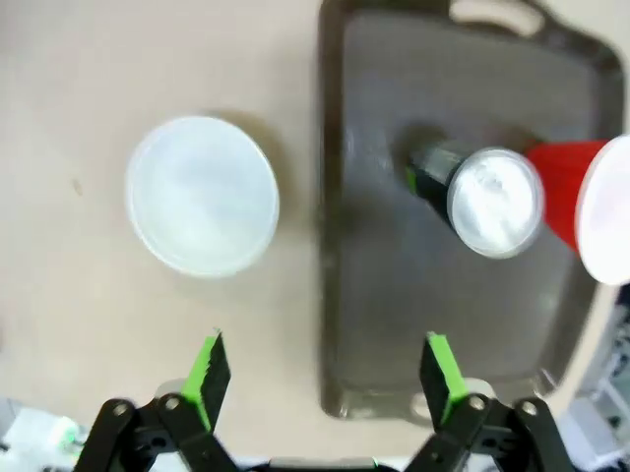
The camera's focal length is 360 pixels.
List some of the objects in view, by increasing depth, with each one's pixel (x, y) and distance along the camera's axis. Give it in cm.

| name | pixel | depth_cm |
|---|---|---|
| black can | [492, 198] | 16.2 |
| red plastic cup | [586, 185] | 16.5 |
| white bowl | [202, 196] | 28.4 |
| dark gray tray | [394, 273] | 30.6 |

